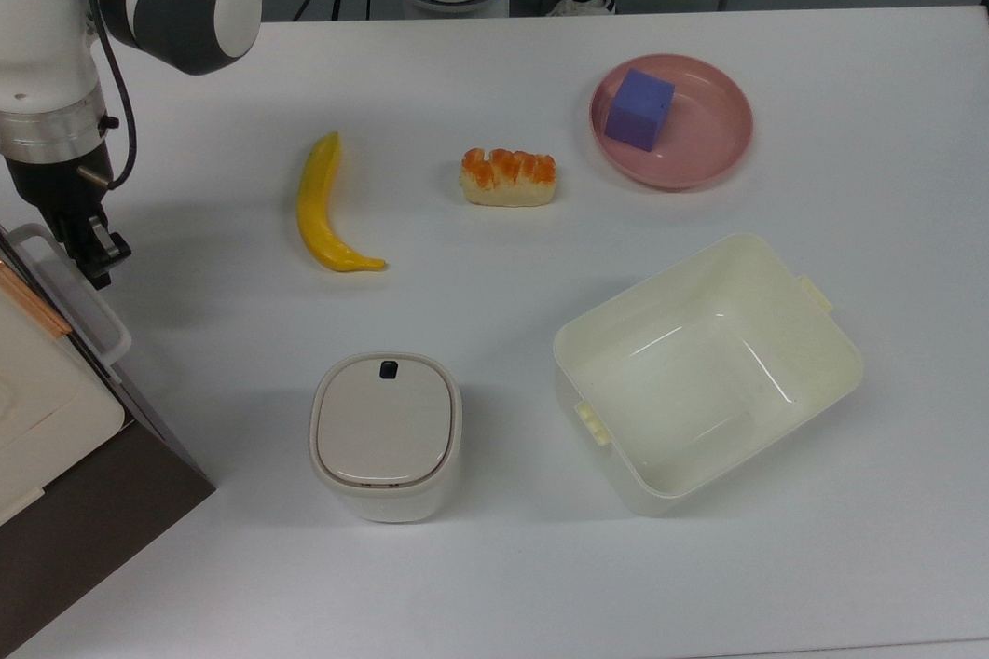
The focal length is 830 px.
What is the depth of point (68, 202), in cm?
66.3
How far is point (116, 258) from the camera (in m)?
0.702
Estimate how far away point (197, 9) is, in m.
0.578
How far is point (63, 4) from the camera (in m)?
0.553
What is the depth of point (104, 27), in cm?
61.4
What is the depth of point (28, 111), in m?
0.585
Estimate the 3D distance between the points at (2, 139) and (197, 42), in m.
0.161
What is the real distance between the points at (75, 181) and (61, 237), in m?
0.100
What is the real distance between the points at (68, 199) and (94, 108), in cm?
8.4
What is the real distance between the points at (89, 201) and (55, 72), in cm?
12.6
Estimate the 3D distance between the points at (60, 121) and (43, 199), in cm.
8.6
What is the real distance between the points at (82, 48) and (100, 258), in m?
0.178
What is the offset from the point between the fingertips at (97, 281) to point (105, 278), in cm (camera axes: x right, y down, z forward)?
1.5, -0.3, -1.4
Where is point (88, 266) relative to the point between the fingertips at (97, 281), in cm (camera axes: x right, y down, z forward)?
1.9, -1.1, -5.4
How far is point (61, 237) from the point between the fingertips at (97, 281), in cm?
6.9
